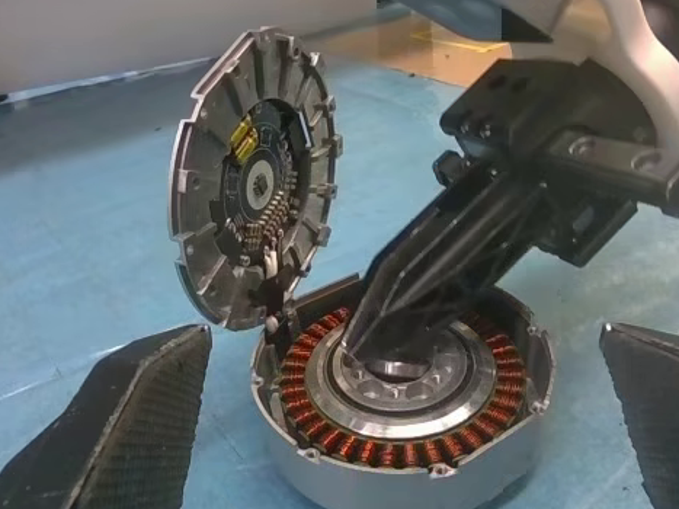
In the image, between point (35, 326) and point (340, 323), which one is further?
point (35, 326)

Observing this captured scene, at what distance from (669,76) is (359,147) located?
0.913 feet

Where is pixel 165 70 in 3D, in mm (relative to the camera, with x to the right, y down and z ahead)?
(-198, -209, 667)

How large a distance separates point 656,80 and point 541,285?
12.3 centimetres

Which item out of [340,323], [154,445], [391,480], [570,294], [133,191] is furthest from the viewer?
[133,191]

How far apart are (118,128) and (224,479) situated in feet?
1.31

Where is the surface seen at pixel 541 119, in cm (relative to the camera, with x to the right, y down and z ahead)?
(5.6, -3.7, 15.9)

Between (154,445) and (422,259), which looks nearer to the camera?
(154,445)

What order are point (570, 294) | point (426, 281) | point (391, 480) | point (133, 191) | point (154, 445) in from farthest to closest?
point (133, 191) > point (570, 294) > point (426, 281) > point (391, 480) > point (154, 445)

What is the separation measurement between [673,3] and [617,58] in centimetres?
3.4

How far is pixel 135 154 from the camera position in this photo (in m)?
0.44

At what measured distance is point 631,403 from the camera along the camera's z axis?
0.301 ft

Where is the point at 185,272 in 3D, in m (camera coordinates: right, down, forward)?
(-0.040, 0.005, 0.150)

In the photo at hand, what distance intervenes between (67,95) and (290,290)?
0.52 m

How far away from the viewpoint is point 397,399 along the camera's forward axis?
17.0 centimetres

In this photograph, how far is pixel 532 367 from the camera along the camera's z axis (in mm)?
181

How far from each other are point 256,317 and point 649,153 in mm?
120

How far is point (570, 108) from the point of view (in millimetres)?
158

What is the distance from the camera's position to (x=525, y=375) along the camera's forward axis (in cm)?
17.9

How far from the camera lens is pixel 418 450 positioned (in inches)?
6.15

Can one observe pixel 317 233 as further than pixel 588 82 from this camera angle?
Yes

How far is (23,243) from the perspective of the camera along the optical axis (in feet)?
1.09

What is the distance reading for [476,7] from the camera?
0.15 meters
